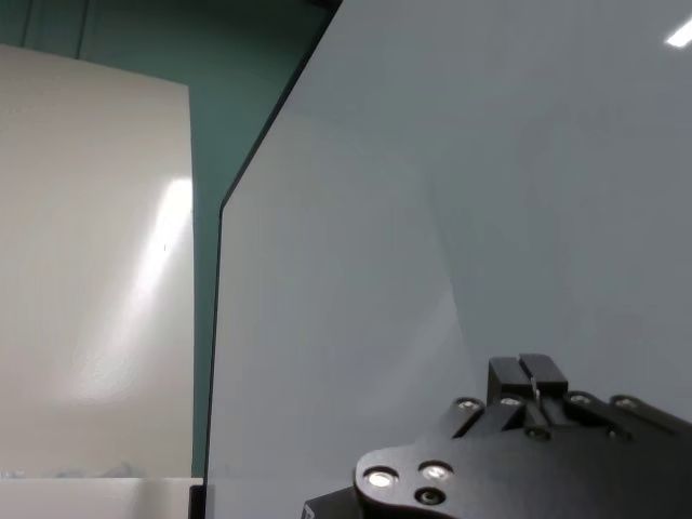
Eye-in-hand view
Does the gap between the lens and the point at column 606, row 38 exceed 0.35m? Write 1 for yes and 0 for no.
0
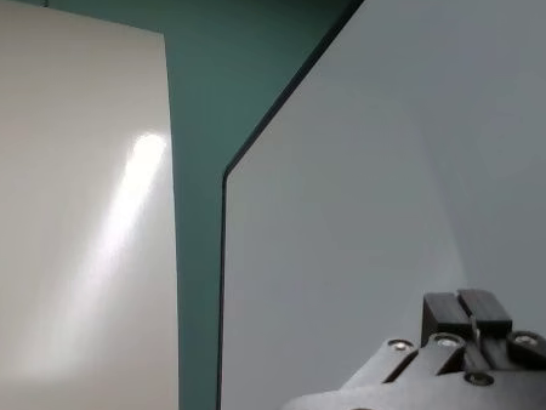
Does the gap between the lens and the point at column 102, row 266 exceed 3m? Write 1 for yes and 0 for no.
0
